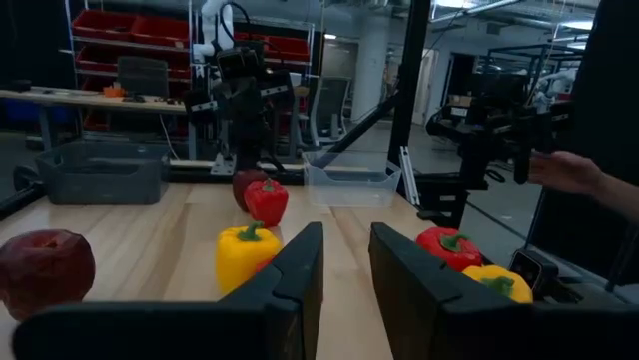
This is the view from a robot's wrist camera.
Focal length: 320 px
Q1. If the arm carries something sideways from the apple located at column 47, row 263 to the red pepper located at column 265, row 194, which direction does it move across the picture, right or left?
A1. right

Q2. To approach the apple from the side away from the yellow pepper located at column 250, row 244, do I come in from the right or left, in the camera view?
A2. left

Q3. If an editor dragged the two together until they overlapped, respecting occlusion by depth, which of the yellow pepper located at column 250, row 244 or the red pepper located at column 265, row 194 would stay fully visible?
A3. the yellow pepper

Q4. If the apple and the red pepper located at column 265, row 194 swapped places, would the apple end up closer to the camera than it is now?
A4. no

